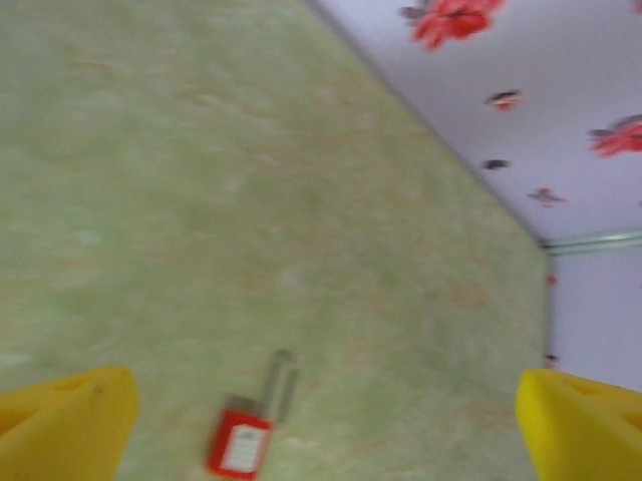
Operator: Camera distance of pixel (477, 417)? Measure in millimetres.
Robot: It's 568 mm away.
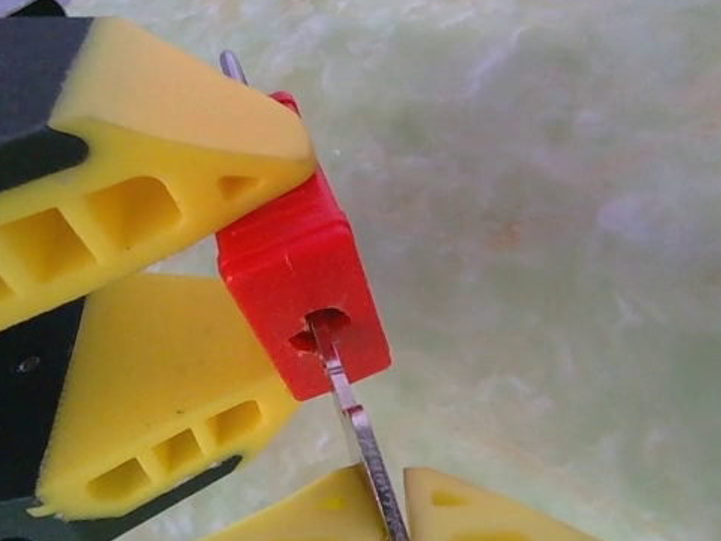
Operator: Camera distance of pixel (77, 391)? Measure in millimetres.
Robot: It's 115 mm away.
